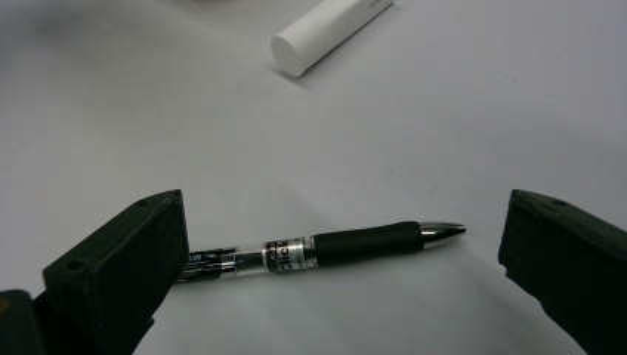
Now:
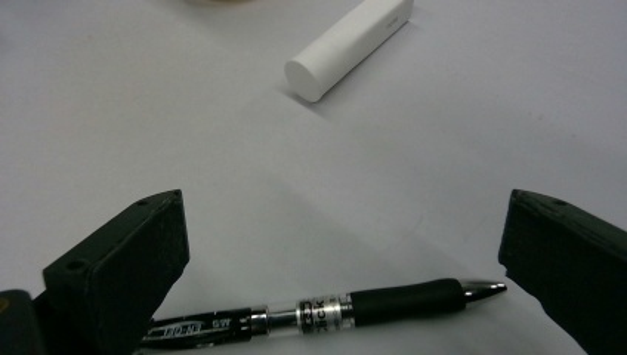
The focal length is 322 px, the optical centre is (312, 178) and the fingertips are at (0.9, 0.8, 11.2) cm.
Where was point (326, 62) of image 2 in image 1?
[308, 37]
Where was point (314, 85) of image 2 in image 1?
[297, 59]
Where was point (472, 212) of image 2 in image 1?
[441, 165]
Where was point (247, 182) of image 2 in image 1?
[232, 147]
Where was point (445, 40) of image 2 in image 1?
[429, 18]
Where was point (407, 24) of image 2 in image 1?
[392, 5]
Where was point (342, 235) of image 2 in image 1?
[315, 189]
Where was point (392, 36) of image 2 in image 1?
[378, 15]
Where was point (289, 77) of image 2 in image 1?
[274, 53]
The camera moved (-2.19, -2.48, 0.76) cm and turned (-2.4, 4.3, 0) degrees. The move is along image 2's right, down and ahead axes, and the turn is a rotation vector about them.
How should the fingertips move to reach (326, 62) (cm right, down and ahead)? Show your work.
Match in image 1: (308, 37)
Lens distortion: small
With the camera's turn undone = (308, 37) rotated by (2.4, -4.3, 0) degrees = (283, 20)
Shift in x = 283 - 326 = -43 px
Pixels from centre = 283 - 312 = -29 px
Depth = (focal length * move right - pixels from centre * move ahead) / shift = (322 * (-2.19) - (-29) * 0.76) / (-43) = (-705.18 - (-22.04)) / (-43) = -683.14 / (-43) = 15.9 cm
Right of the camera = (x - centre x) * depth / focal length = (326 - 312) * 15.9 / 322 = 0.7 cm
Down from the camera = (y - centre y) * depth / focal length = (62 - 178) * 15.9 / 322 = -5.7 cm
From the fingertips = (right, down, depth) - fingertips = (0.7, -5.7, 15.9) - (0.9, 0.8, 11.2) = (-0.2, -6.5, 4.7) cm
Between the fingers? no
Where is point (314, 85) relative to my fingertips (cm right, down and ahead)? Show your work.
Match in image 1: (297, 59)
Lens distortion: small
With the camera's turn undone = (297, 59) rotated by (2.4, -4.3, 0) degrees = (272, 43)
Shift in x = 272 - 314 = -42 px
Pixels from centre = 272 - 312 = -40 px
Depth = (focal length * move right - pixels from centre * move ahead) / shift = (322 * (-2.19) - (-40) * 0.76) / (-42) = (-705.18 - (-30.4)) / (-42) = -674.78 / (-42) = 16.1 cm
Right of the camera = (x - centre x) * depth / focal length = (314 - 312) * 16.1 / 322 = 0.1 cm
Down from the camera = (y - centre y) * depth / focal length = (85 - 178) * 16.1 / 322 = -4.7 cm
From the fingertips = (right, down, depth) - fingertips = (0.1, -4.7, 16.1) - (0.9, 0.8, 11.2) = (-0.8, -5.5, 4.9) cm
Between the fingers? no
